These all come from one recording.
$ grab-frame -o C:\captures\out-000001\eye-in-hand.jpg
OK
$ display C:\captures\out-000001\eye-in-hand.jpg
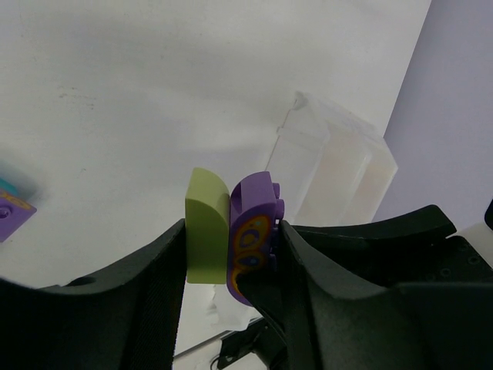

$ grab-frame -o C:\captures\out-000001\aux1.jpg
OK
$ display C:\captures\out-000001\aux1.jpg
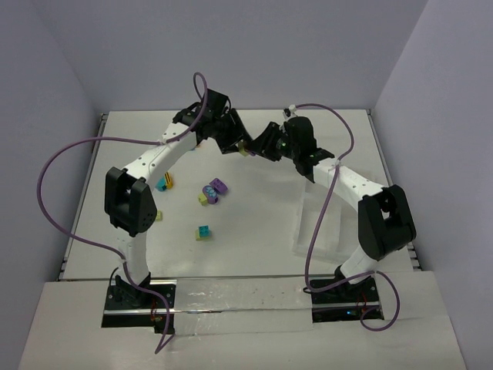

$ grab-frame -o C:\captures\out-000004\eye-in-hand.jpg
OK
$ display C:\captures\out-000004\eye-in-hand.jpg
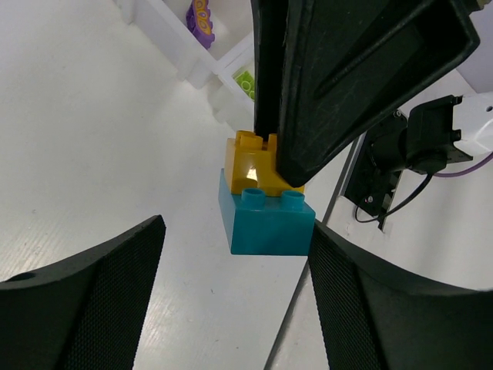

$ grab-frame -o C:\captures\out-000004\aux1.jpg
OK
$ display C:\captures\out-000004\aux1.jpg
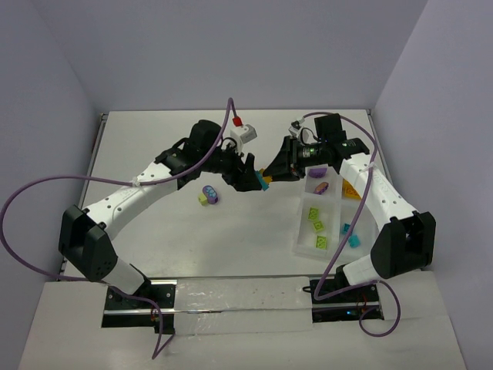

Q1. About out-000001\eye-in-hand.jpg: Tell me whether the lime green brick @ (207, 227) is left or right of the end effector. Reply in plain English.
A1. Hmm, left.

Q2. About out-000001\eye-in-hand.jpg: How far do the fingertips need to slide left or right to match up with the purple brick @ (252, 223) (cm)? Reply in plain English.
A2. Maybe 0.9 centimetres to the right.

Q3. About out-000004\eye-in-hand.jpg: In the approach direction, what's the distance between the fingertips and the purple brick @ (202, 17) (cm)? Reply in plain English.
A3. The purple brick @ (202, 17) is 30.8 centimetres ahead.

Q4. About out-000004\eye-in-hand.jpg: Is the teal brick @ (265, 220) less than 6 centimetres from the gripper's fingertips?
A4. Yes.

